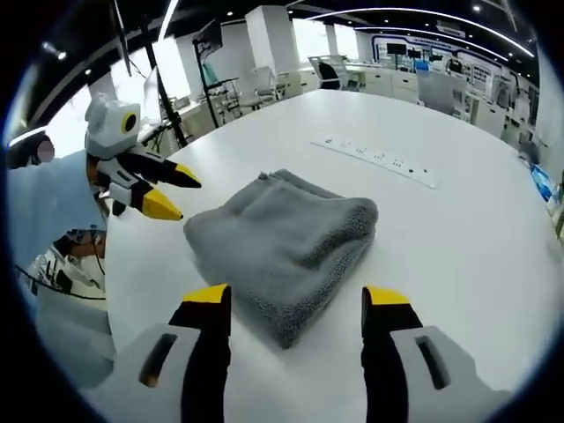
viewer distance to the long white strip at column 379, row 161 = 324 millimetres
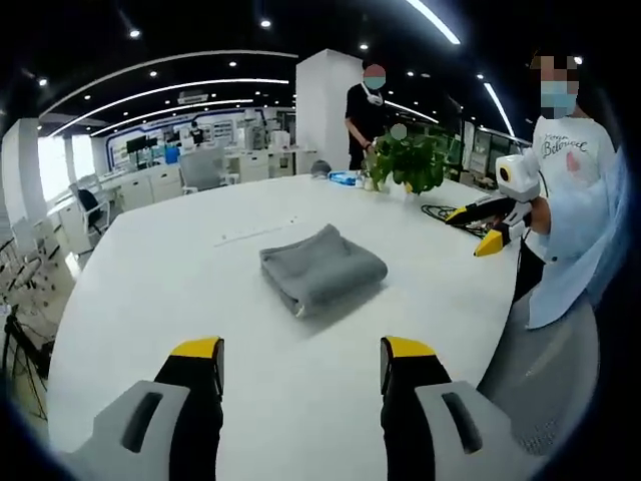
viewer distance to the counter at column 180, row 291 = 340 millimetres
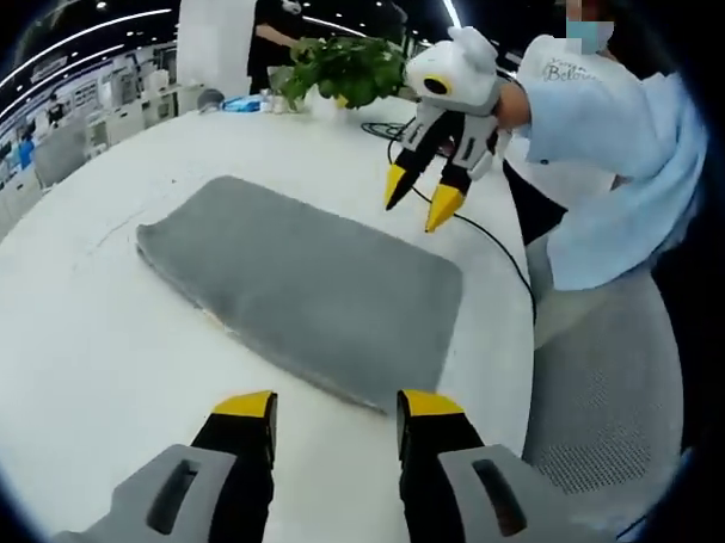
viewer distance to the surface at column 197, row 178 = 345 millimetres
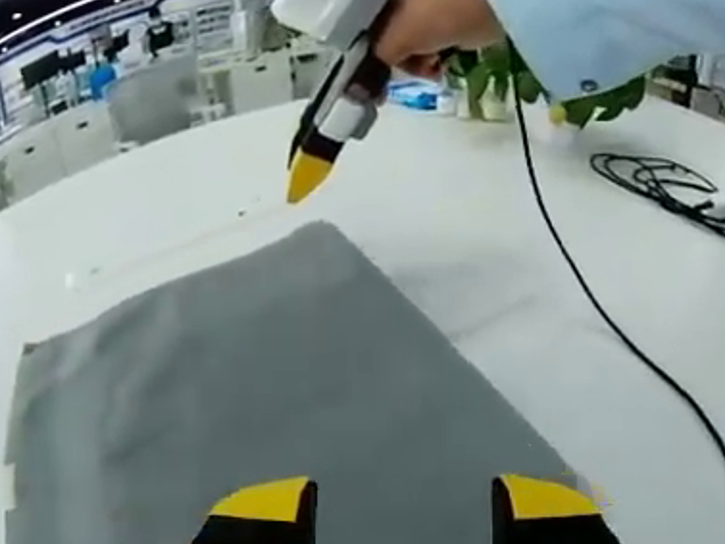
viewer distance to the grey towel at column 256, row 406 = 252 millimetres
